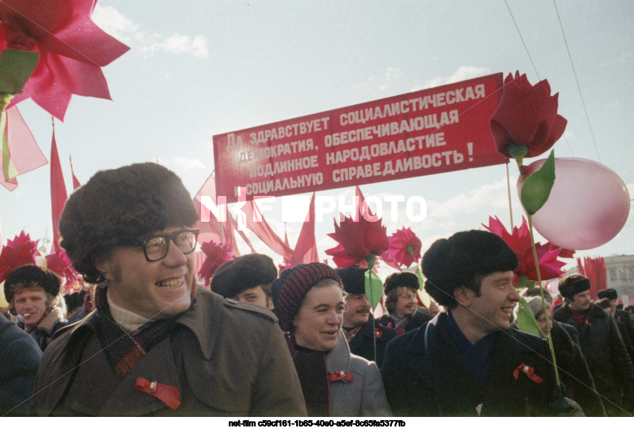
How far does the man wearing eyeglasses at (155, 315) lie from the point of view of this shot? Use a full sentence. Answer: In camera coordinates, the man wearing eyeglasses at (155, 315) has a depth of 1138 millimeters.
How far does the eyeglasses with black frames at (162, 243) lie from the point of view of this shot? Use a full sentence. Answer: In camera coordinates, the eyeglasses with black frames at (162, 243) has a depth of 1133 millimeters.
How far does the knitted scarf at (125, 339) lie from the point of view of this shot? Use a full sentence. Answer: In camera coordinates, the knitted scarf at (125, 339) has a depth of 1137 millimeters.
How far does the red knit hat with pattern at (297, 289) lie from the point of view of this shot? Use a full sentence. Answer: In camera coordinates, the red knit hat with pattern at (297, 289) has a depth of 1533 millimeters.
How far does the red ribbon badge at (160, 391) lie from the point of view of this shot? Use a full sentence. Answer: In camera coordinates, the red ribbon badge at (160, 391) has a depth of 1061 millimeters.
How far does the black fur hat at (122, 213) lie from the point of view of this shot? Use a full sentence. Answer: In camera coordinates, the black fur hat at (122, 213) has a depth of 1110 millimeters.
